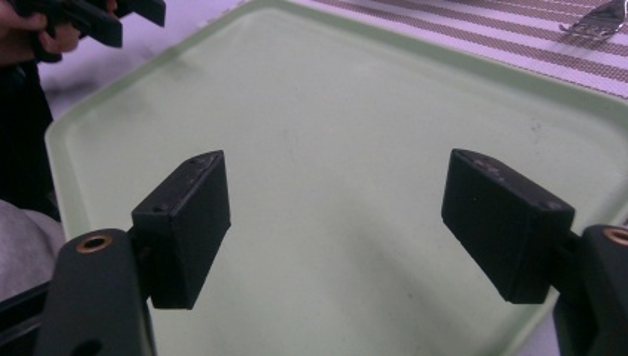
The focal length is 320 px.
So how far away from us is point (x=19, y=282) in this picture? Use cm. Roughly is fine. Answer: 18 centimeters
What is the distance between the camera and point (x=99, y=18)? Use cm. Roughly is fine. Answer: 26 centimeters
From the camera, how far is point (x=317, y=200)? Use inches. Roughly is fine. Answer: 7 inches
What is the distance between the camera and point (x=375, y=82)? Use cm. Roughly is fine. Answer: 23 centimeters
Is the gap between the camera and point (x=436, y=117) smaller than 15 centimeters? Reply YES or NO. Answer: NO
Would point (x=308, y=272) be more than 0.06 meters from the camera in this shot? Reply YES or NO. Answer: YES
